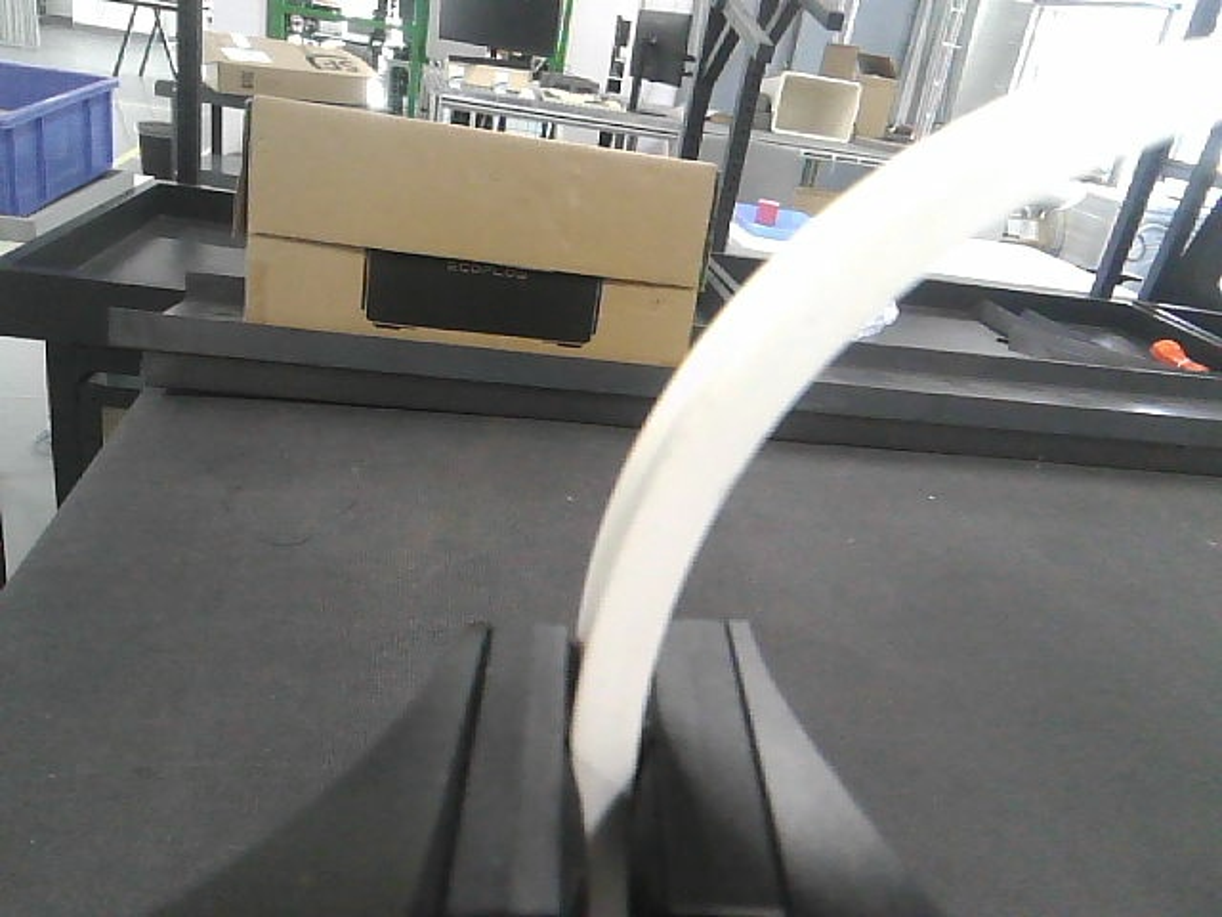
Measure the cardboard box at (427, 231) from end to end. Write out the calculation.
Actual span ≈ 44.8 cm
Opposite edges: (248, 208), (700, 267)
Span in the image = √((700 − 248)² + (267 − 208)²) = 456 px
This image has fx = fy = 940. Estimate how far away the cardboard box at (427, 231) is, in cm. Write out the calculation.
Depth = focal length × actual span ÷ span in the image = 940 × 44.8 ÷ 456 = 92.4 cm
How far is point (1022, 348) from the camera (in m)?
1.830
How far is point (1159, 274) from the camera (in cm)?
214.6
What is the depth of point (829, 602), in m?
0.772
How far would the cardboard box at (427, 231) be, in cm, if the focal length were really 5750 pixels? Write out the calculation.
Depth = focal length × actual span ÷ span in the image = 5750 × 44.8 ÷ 456 = 564.9 cm
